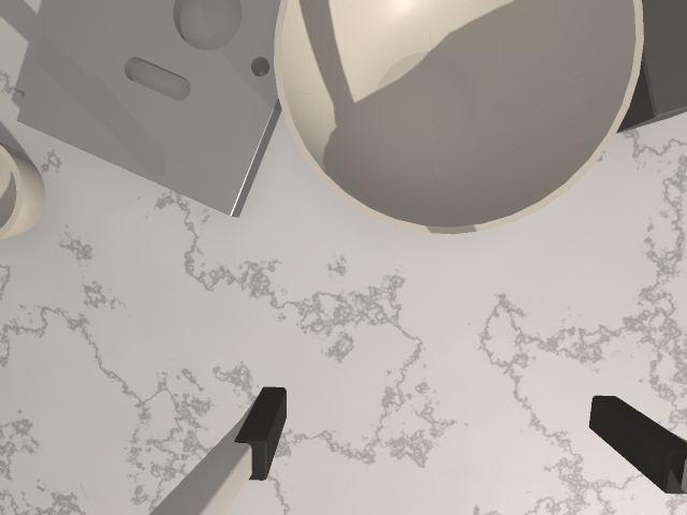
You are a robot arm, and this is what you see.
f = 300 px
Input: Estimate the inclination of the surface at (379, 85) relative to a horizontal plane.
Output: Approximately 5 deg
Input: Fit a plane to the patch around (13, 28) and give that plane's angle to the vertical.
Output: Approximately 90 deg
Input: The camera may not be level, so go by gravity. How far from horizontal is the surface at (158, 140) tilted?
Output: Approximately 0 deg
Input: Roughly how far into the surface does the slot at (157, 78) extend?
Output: Approximately 5 millimeters
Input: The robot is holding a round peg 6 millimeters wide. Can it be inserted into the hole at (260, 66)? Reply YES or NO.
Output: YES
